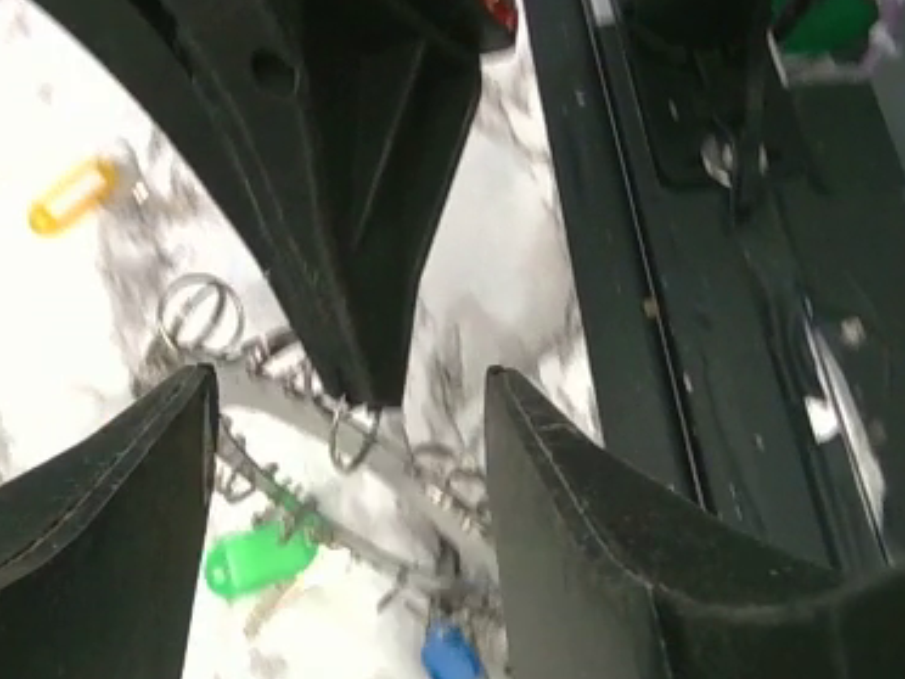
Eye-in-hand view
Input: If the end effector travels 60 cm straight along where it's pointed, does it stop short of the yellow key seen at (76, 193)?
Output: nope
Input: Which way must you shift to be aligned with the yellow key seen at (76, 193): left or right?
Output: For the yellow key seen at (76, 193), it's left.
